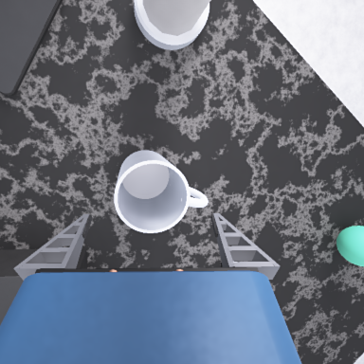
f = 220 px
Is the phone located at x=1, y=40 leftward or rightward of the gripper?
From what I can see, left.

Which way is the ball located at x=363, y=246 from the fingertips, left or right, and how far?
0.323 m right, more or less.

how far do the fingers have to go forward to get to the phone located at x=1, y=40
Approx. 0.181 m.

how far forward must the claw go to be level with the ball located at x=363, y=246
Around 0.094 m to go.

